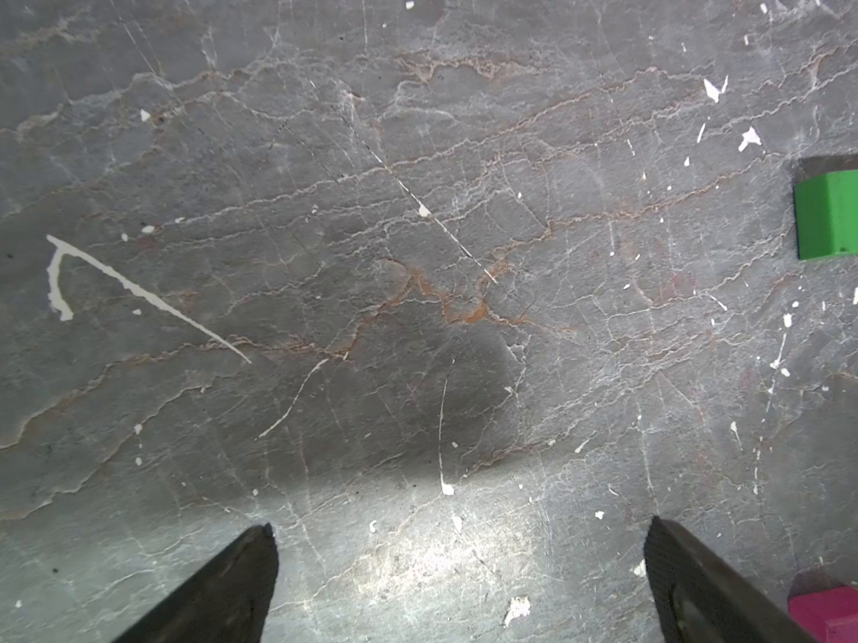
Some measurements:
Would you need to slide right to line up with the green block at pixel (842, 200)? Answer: Yes
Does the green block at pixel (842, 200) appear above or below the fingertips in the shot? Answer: Above
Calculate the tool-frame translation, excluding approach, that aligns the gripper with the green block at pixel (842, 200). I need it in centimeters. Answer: Right 14.8 cm, up 6.3 cm
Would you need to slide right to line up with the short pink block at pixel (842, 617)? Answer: Yes
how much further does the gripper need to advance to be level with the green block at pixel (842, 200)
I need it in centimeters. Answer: Roughly 9.4 cm
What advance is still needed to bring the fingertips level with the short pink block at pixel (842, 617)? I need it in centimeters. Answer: Roughly 2.5 cm
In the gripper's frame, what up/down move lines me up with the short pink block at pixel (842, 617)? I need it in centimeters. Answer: Down 7.3 cm
